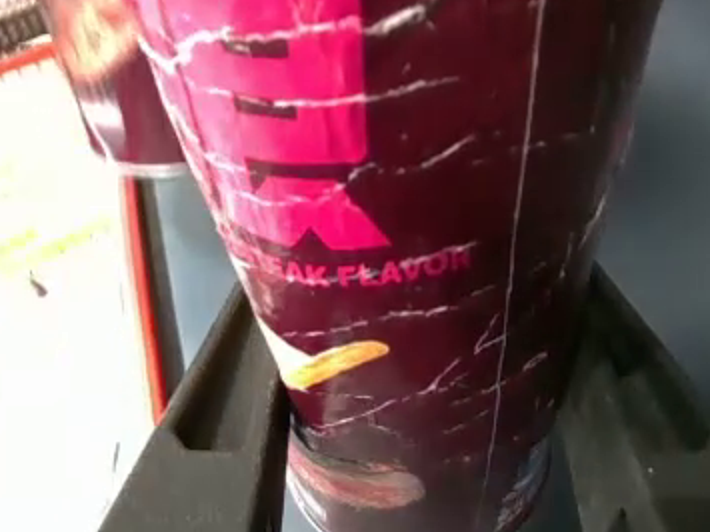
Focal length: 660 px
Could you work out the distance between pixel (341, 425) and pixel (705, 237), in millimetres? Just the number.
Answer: 207
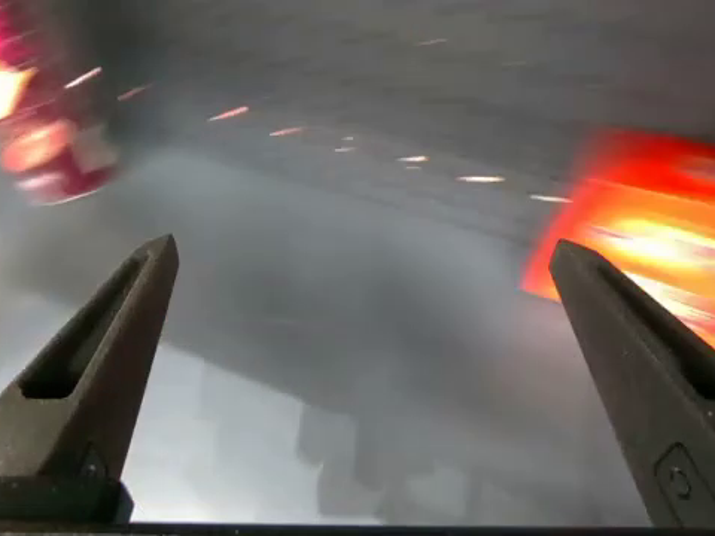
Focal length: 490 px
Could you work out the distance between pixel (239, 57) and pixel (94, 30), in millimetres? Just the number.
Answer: 104
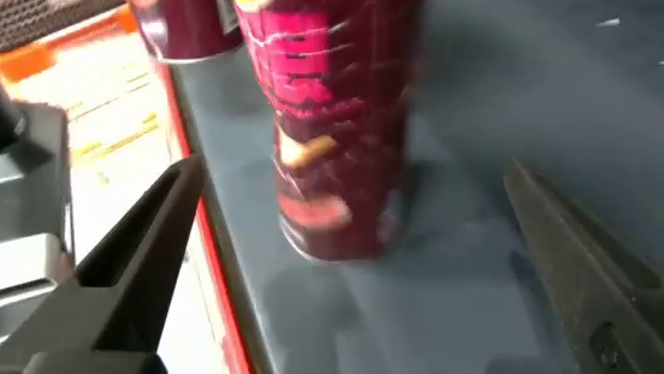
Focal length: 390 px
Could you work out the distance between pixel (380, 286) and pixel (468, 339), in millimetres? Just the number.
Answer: 47
